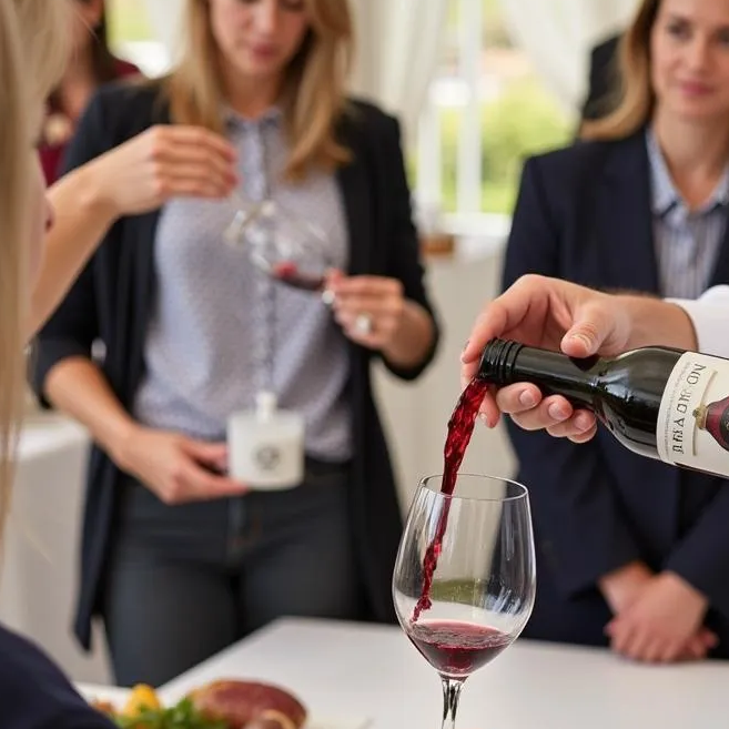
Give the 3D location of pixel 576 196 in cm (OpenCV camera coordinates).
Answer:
(35, -27, 268)

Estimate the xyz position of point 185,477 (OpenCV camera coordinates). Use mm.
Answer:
(-271, 172, 2500)

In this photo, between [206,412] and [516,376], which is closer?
[516,376]

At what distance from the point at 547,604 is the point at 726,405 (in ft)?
4.57

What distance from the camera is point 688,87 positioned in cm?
265

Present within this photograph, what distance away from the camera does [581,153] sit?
2716mm

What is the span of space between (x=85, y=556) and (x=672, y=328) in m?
1.35

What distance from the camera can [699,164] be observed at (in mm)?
2714

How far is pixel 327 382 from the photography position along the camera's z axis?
9.01 feet

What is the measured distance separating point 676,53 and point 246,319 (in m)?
0.82

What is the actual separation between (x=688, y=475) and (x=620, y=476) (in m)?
0.11

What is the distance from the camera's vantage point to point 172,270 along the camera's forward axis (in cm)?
268

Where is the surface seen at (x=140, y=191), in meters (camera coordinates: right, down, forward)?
(-0.32, -0.25, 2.41)

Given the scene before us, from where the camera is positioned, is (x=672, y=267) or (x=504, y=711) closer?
(x=504, y=711)

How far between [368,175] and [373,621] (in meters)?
0.76

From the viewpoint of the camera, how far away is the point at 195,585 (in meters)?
2.64

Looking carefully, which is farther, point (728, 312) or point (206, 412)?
point (206, 412)

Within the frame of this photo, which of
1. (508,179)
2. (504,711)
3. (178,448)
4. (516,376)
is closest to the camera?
(516,376)

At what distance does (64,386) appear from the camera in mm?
2701

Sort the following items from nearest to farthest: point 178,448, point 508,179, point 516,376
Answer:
point 516,376 < point 178,448 < point 508,179

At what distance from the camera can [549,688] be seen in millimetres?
2181

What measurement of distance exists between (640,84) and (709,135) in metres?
0.17

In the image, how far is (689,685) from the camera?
2.21 meters
